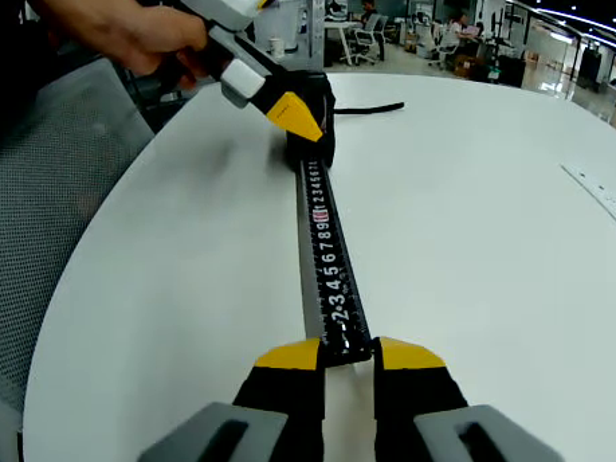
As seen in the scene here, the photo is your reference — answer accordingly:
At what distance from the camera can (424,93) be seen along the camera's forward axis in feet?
1.528

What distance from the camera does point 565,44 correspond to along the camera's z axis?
2744 millimetres

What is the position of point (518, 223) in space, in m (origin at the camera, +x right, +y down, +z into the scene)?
(0.181, -0.003, 0.197)

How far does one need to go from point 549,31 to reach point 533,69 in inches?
44.34

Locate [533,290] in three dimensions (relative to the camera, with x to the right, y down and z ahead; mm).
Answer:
(153, 46, 148)

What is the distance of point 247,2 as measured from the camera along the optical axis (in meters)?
0.173

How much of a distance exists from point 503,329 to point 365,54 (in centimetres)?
473.1

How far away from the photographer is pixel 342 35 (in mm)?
3325

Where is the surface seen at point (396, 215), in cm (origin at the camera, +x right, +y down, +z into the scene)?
(7.0, -1.2, 21.7)

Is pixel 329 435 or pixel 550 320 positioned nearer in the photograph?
pixel 329 435

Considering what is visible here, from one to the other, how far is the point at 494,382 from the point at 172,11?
33.4cm

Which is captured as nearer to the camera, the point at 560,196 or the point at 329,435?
the point at 329,435

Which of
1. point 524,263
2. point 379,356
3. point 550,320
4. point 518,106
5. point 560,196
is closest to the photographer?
point 379,356

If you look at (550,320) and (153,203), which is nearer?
(550,320)

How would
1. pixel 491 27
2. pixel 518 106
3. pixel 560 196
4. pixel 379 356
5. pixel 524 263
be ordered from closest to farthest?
1. pixel 379 356
2. pixel 524 263
3. pixel 560 196
4. pixel 518 106
5. pixel 491 27

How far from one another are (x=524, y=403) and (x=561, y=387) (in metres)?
0.031

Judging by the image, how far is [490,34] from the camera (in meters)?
3.405

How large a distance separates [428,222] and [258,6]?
235 mm

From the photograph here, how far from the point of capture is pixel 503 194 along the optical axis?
228 mm

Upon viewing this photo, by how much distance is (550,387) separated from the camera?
9.8 cm

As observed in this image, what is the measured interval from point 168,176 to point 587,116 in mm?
1022

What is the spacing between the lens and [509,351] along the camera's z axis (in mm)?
123

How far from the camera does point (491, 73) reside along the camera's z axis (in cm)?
322.6
